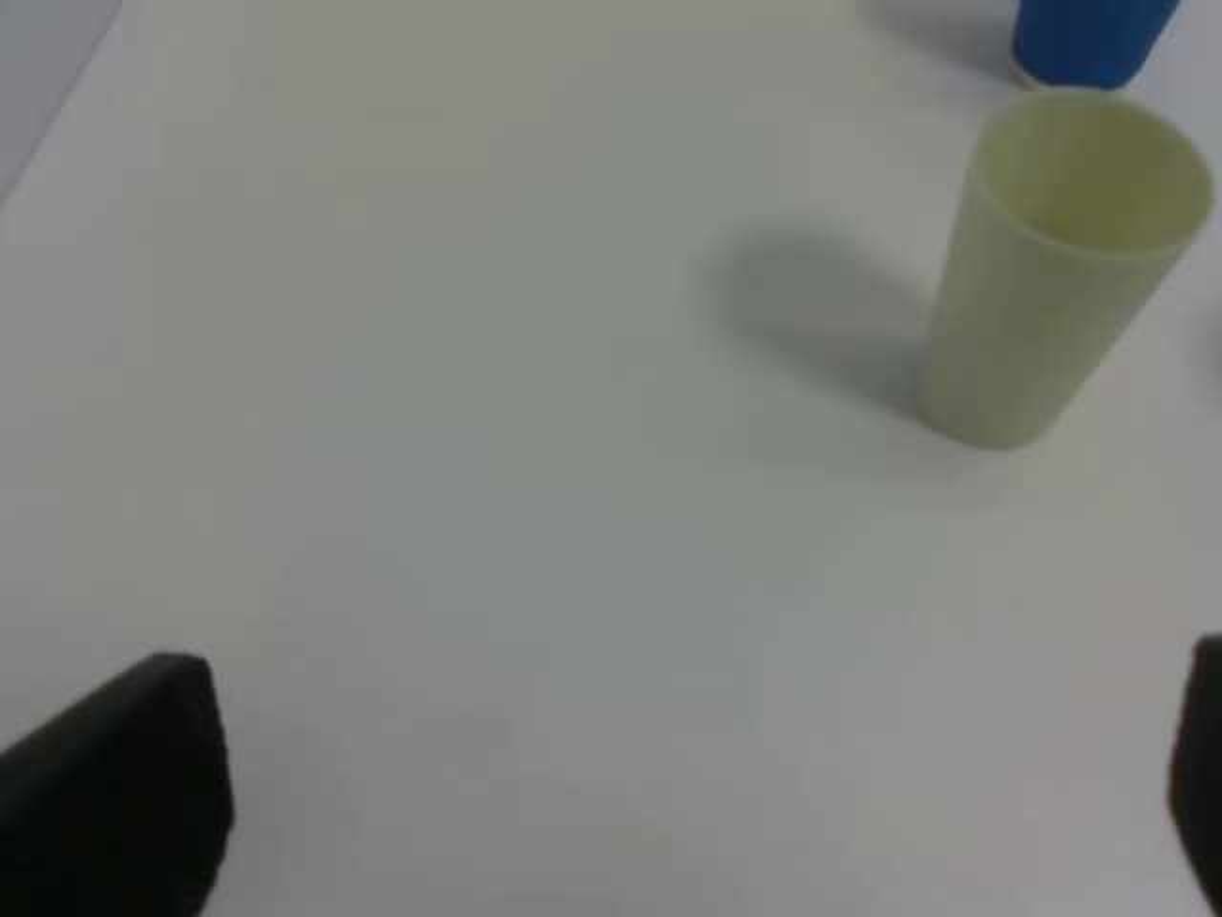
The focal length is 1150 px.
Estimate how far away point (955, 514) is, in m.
0.40
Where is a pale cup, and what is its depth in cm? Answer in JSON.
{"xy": [1060, 268], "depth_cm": 32.6}
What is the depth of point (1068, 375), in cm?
37.3
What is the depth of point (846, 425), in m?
0.42
